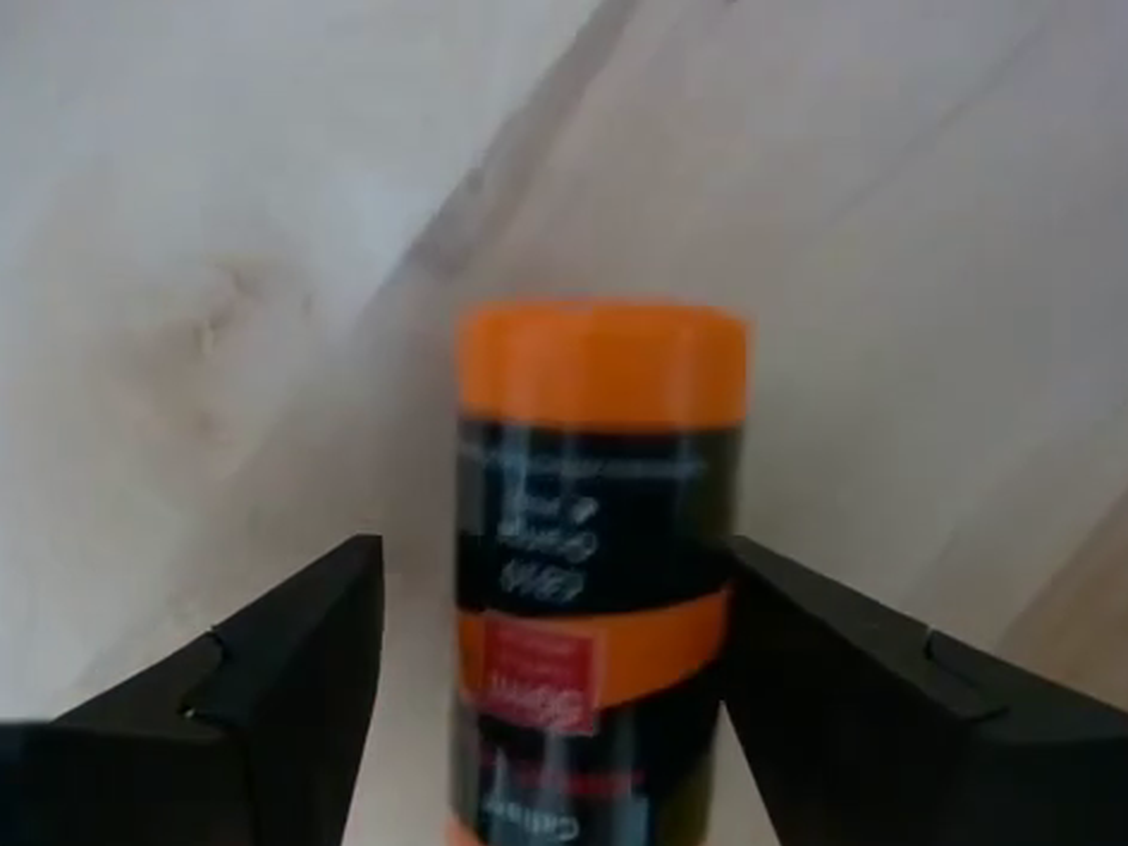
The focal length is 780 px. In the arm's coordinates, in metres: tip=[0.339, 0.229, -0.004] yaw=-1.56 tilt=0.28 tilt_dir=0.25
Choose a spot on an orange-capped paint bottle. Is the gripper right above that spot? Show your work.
Orange-capped paint bottle: pixel (601, 574)
Where the gripper would land: (554, 573)
Error right in the picture ≈ 0.004 m
Error up in the picture ≈ 0.009 m
Picture right, in the arm's axes = (cos(yaw), sin(yaw)) = (cos(-1.56), sin(-1.56)) = (0.011, -1.000)
Picture up, in the arm's axes = (-sin(yaw), cos(yaw)) = (1.000, 0.011)
Move = error right × picture right + error up × picture up = 0.004 × (0.011, -1.000) + 0.009 × (1.000, 0.011) = (0.009, -0.004) m
Target = tip + move = (0.339, 0.229) + (0.009, -0.004) = (0.348, 0.225) m
Distance to move = √(0.009² + (-0.004)²) = 0.010 m
Lined up (within 0.02 m)? 0.010 < 0.02, so yes
